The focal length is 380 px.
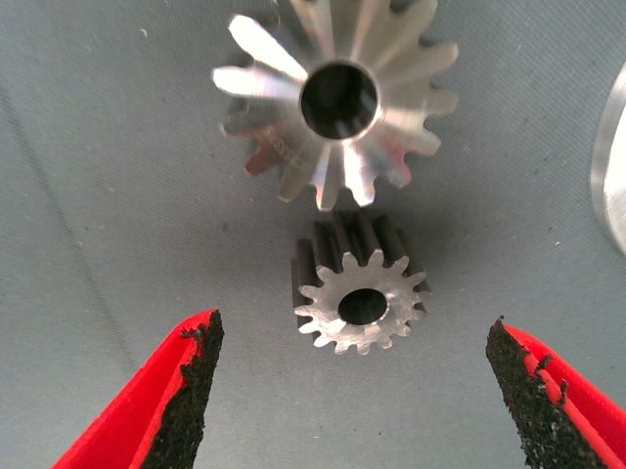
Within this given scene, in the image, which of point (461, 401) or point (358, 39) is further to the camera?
point (461, 401)

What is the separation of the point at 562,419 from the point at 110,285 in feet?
0.452

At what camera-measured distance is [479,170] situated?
12.6 centimetres

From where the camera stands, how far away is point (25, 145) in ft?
0.352

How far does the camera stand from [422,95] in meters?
0.081

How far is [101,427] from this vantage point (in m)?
0.061

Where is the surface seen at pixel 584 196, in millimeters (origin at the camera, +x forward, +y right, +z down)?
(137, 96, -15)

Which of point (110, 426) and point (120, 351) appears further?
point (120, 351)

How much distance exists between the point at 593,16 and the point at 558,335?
0.442 ft

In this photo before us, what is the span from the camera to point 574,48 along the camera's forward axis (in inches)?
4.25

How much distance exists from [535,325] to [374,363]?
2.96 inches

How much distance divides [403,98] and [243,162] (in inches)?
2.16

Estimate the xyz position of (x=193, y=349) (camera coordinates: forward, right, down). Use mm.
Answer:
(81, -27, 23)

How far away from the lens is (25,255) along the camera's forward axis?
12.6 cm

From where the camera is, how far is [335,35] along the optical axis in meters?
0.074

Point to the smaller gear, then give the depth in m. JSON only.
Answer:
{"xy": [360, 299], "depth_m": 0.128}

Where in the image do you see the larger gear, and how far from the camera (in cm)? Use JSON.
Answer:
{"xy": [337, 98], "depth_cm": 10.8}

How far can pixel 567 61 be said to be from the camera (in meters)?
0.110
